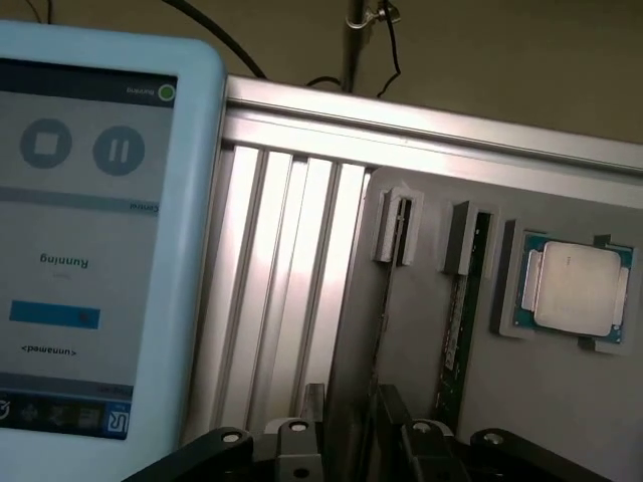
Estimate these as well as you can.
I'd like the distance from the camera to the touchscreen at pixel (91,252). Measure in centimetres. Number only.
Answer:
18
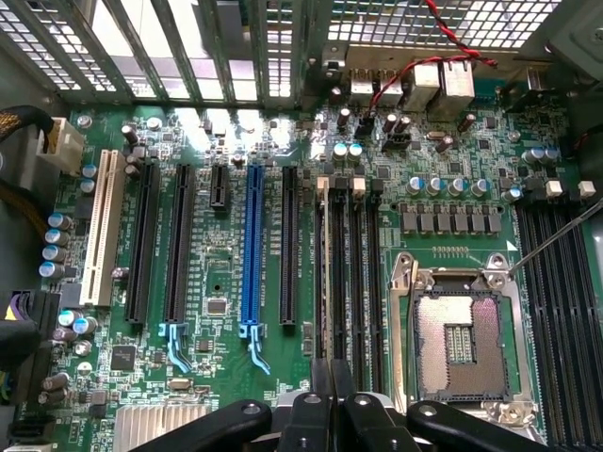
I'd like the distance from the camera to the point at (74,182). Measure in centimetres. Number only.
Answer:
22
